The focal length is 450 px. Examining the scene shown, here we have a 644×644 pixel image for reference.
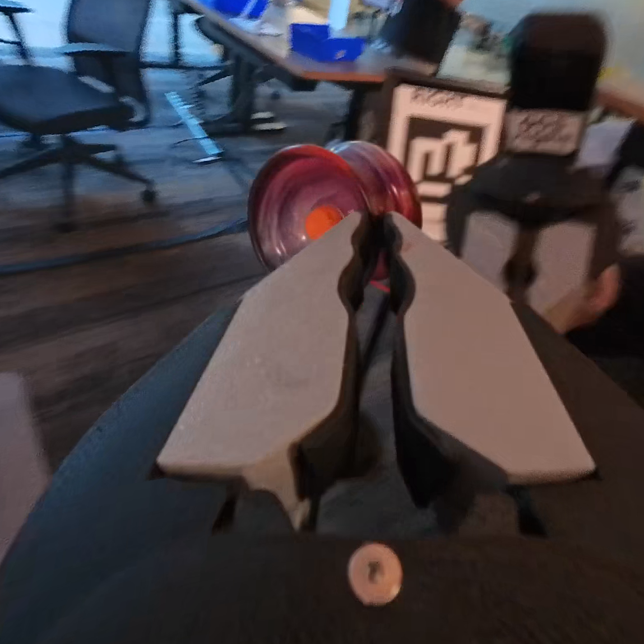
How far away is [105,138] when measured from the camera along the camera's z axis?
2.568 meters

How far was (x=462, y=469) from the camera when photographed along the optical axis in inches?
2.69

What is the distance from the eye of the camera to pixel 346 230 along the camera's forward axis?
117 mm

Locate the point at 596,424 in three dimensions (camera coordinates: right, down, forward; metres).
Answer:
(0.043, 0.015, 0.068)

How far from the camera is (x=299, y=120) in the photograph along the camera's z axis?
3.246 meters

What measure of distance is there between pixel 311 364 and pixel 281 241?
0.084 meters

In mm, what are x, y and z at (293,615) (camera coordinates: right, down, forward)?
(-2, 29, 52)

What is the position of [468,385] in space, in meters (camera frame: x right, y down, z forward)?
(0.026, 0.010, 0.076)

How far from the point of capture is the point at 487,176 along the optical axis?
241mm

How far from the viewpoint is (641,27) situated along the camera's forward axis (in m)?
2.323

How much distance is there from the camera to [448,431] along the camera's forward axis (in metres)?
0.070

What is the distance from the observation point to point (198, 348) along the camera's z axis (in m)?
0.089

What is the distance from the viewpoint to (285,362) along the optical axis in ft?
0.276
